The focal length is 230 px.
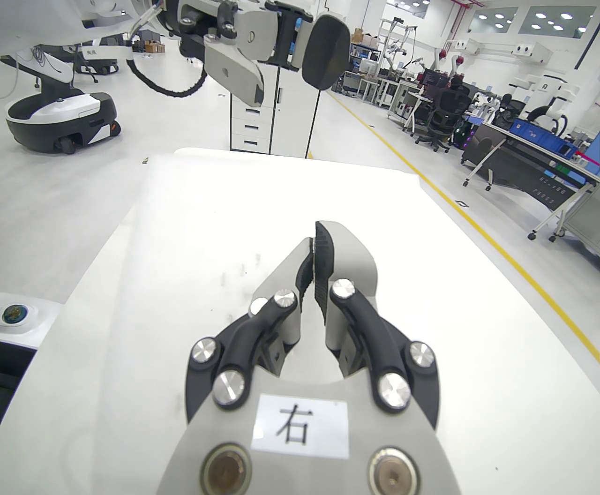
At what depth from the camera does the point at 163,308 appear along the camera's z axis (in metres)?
0.224

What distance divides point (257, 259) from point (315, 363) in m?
0.145

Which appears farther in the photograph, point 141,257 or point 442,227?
point 442,227

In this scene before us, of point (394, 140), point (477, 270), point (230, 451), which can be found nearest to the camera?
point (230, 451)

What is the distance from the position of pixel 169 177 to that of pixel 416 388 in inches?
19.24

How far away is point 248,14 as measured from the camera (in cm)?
15.7

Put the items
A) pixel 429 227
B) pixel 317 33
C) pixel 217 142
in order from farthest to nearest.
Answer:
pixel 217 142 → pixel 429 227 → pixel 317 33

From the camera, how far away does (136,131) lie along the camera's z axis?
217.2 centimetres

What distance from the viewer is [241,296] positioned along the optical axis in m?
0.251

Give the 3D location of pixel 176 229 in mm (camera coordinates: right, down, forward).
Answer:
(-184, -5, 316)

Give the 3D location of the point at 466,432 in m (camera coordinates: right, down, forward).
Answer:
(0.144, 0.178, 0.179)

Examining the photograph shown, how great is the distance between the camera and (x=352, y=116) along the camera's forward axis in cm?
430.3

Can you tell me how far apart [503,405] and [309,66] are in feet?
1.252

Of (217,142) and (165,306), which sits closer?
(165,306)

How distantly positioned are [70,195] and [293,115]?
1.765 metres

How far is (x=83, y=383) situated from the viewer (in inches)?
6.30

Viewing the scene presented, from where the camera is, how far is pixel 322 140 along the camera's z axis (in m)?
2.979

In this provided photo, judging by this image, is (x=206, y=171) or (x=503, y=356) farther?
(x=206, y=171)

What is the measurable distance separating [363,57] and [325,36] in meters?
6.741

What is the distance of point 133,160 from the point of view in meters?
1.751

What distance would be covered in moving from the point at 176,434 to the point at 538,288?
7.361 ft

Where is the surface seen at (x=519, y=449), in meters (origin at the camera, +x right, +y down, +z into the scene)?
(0.194, 0.197, 0.169)

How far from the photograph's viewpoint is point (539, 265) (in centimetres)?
173.0
